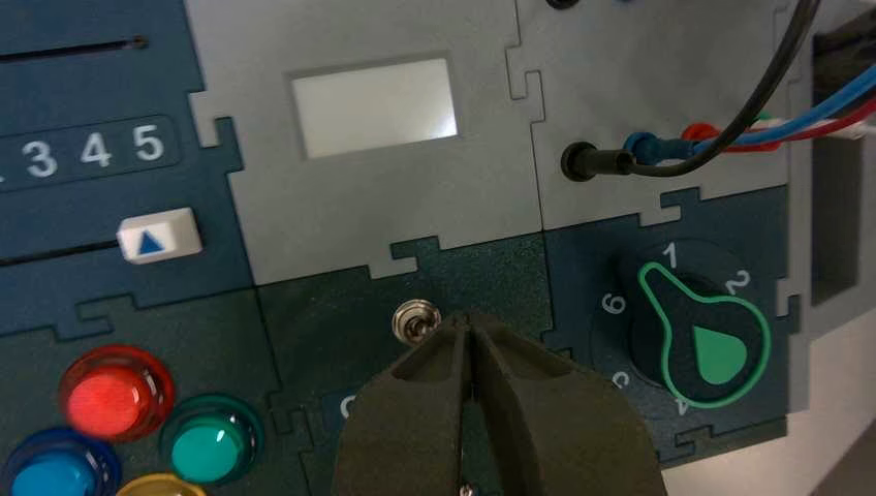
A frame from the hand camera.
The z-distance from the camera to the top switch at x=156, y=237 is 0.123 m.
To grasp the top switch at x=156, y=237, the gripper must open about 0.013 m.
